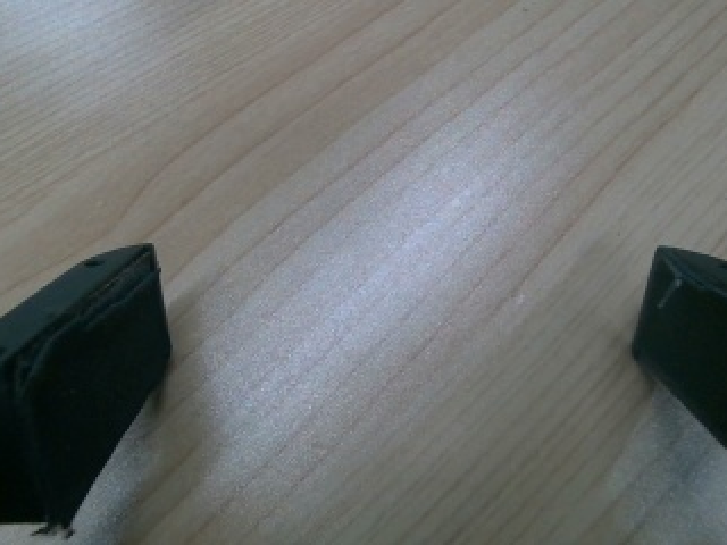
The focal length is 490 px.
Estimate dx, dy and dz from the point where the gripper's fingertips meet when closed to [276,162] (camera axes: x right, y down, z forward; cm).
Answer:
(-3.2, -2.8, 0.5)

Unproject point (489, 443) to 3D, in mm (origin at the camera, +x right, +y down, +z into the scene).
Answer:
(24, 33, 93)

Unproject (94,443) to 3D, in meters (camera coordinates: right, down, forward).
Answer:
(-0.038, 0.024, 0.069)

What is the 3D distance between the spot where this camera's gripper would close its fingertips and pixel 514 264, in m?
0.022

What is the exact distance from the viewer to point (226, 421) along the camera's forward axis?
94mm

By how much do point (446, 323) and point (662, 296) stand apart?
4.0cm

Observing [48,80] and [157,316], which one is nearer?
[157,316]

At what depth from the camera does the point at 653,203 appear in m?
0.113

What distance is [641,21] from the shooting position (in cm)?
13.5

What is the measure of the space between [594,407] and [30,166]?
0.134 m

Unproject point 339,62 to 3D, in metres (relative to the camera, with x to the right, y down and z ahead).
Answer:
(-0.006, -0.055, 0.128)

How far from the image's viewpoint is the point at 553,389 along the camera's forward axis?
0.097 meters

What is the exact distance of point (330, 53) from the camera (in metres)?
0.129

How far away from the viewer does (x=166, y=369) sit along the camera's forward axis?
0.322ft

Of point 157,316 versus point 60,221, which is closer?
point 157,316

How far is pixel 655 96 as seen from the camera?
0.125 m

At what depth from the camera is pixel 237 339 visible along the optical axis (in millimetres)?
100

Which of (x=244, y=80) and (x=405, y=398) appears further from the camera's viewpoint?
(x=244, y=80)

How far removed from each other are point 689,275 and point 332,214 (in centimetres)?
6.9

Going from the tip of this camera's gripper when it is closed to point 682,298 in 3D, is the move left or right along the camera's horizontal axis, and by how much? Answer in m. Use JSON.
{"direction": "right", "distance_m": 0.035}

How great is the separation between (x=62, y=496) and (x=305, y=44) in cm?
11.4

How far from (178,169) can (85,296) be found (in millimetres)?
55

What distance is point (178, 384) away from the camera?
9.7cm

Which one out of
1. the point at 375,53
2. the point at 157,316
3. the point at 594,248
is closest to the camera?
the point at 157,316

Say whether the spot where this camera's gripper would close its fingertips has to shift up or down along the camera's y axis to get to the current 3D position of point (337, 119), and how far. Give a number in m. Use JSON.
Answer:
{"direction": "up", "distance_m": 0.040}

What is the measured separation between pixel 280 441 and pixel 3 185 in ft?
0.286

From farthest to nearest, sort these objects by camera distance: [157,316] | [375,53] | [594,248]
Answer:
[375,53] → [594,248] → [157,316]
